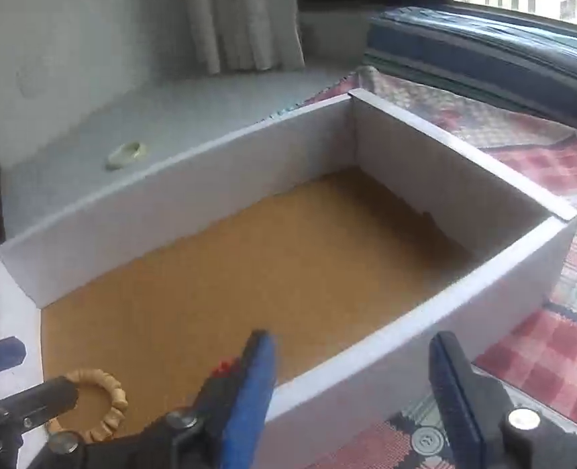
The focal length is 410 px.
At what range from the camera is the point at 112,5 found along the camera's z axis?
846 mm

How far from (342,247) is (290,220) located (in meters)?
0.07

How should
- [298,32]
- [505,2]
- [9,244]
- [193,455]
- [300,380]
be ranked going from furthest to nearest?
[298,32] > [505,2] > [9,244] > [300,380] > [193,455]

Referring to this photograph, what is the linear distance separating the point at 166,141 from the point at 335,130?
1.161ft

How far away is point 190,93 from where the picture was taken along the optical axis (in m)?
0.86

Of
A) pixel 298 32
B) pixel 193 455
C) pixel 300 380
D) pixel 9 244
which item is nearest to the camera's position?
pixel 193 455

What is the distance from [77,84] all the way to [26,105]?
144 mm

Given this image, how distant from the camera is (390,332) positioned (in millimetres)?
210

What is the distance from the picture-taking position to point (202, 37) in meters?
0.89

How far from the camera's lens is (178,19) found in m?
0.97

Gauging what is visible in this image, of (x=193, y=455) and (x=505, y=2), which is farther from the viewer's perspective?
(x=505, y=2)

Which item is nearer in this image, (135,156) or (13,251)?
(13,251)

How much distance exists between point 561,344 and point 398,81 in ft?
1.70

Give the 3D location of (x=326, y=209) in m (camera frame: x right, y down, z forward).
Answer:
(0.041, -0.028, 0.450)

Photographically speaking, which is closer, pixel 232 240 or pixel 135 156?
pixel 232 240

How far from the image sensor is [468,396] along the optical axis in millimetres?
84

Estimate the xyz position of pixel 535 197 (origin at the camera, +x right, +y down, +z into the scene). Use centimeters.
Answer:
(18.0, -2.7, 26.4)

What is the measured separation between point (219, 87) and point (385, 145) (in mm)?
537

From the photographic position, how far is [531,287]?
0.26m

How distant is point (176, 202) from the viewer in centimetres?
43.4

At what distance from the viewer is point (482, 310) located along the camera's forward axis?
234 mm

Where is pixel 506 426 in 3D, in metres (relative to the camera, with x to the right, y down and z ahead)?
(0.044, 0.041, 0.071)

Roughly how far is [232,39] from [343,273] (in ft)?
2.36
